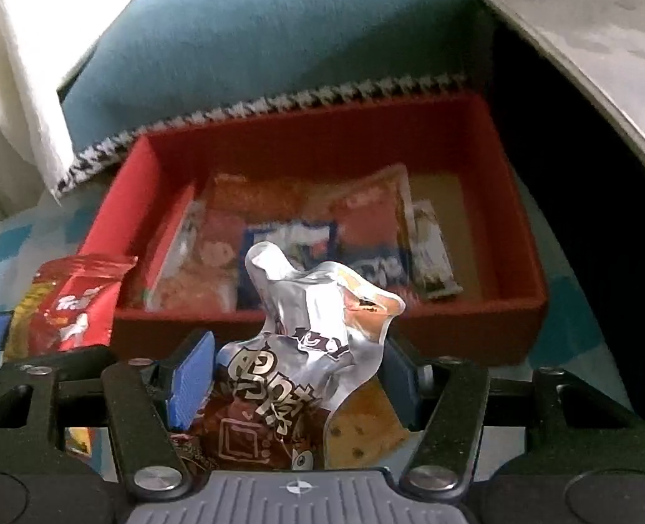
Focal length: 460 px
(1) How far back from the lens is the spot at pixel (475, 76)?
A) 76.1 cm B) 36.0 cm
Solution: B)
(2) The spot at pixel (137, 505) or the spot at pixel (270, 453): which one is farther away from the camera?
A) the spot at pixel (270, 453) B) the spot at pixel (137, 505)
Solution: A)
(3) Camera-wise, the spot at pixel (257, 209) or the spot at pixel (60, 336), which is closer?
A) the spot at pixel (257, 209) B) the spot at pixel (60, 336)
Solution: B)
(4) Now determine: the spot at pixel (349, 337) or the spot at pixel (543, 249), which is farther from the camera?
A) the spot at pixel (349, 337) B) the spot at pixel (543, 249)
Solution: B)
